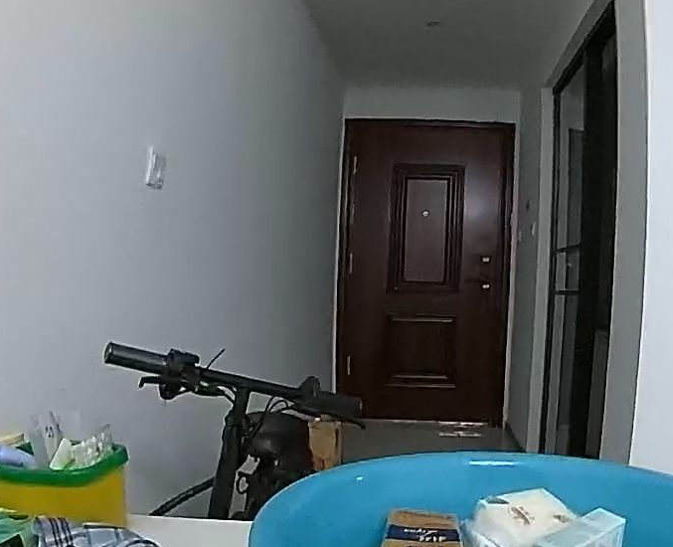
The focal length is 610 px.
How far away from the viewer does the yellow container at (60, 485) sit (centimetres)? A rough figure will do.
48 centimetres.

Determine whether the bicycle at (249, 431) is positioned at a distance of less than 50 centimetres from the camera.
Nope.

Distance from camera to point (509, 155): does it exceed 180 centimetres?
Yep.

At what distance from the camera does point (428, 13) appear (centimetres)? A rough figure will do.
310 centimetres.

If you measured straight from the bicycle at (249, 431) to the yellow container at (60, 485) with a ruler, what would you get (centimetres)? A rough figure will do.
53 centimetres.

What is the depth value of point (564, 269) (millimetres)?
2928 millimetres.

